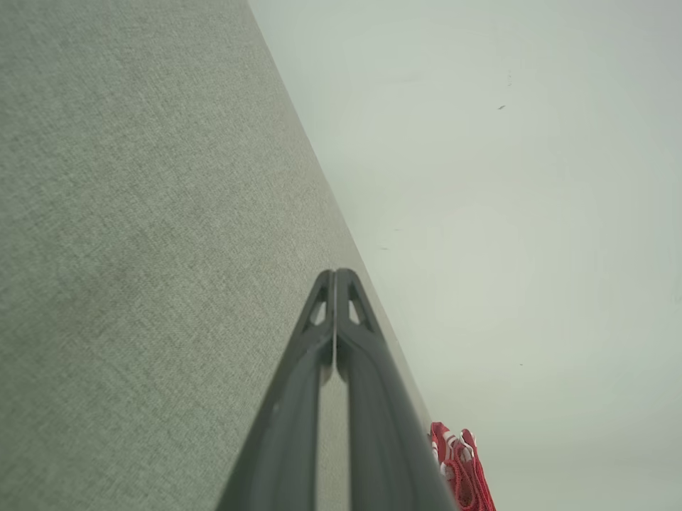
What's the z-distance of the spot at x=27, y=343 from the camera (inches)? around 4.6 inches
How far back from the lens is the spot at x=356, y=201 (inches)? around 22.9 inches
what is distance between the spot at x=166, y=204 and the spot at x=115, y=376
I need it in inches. around 3.8 inches
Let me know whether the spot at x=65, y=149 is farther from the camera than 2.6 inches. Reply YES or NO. YES
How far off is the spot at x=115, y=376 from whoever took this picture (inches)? around 5.6 inches
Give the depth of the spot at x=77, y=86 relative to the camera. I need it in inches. around 6.3 inches
